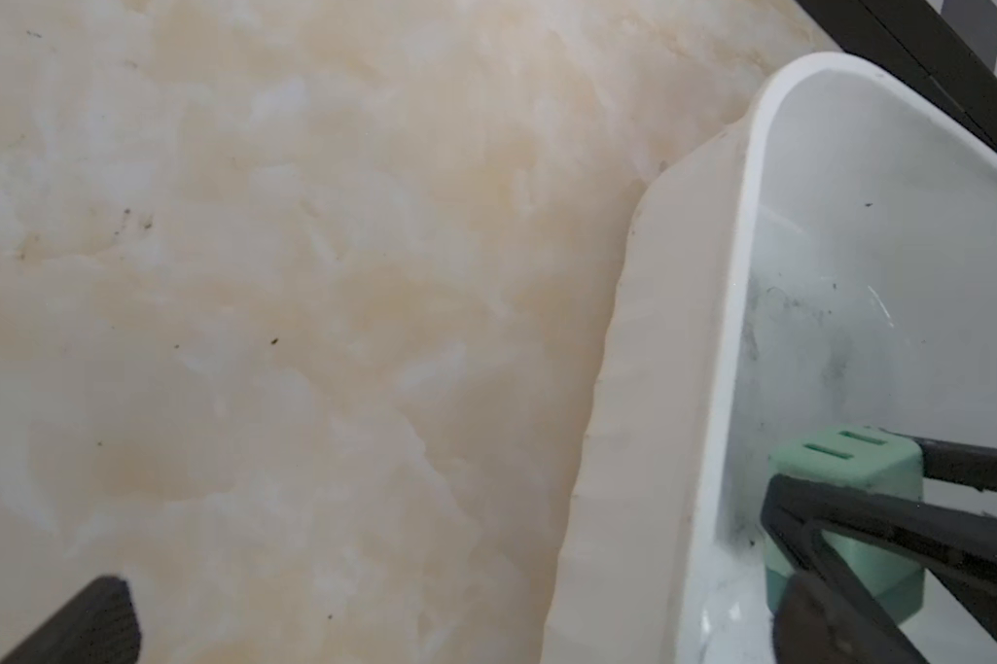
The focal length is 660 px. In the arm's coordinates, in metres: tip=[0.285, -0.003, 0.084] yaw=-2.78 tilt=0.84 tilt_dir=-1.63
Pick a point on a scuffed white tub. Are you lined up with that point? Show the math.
Scuffed white tub: at (859, 277)
Spot straight below the gripper: (335, 548)
Error right in the picture ≈ 0.195 m
Error up in the picture ≈ 0.079 m
Picture right, in the arm's axes = (cos(yaw), sin(yaw)) = (cos(-2.78), sin(-2.78)) = (-0.935, -0.354)
Picture up, in the arm's axes = (-sin(yaw), cos(yaw)) = (0.354, -0.935)
Move = error right × picture right + error up × picture up = 0.195 × (-0.935, -0.354) + 0.079 × (0.354, -0.935) = (-0.154, -0.143) m
Goal = tip + move = (0.285, -0.003) + (-0.154, -0.143) = (0.131, -0.146) m
Distance to move = √((-0.154)² + (-0.143)²) = 0.210 m
Lined up (within 0.02 m)? 0.210 ≥ 0.02, so no
